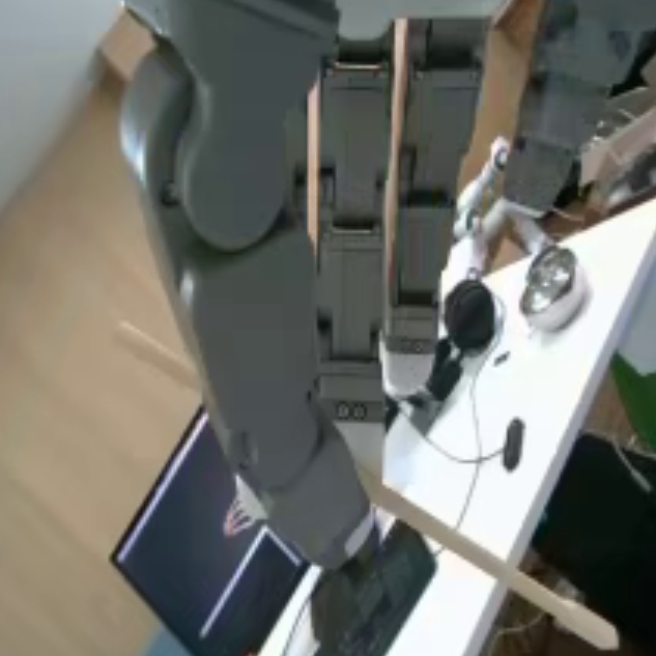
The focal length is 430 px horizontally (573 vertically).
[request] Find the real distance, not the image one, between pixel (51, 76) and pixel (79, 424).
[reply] Around 1.37 m
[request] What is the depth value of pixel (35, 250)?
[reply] Around 2.40 m
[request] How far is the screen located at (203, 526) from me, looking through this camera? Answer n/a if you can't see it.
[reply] Around 0.85 m
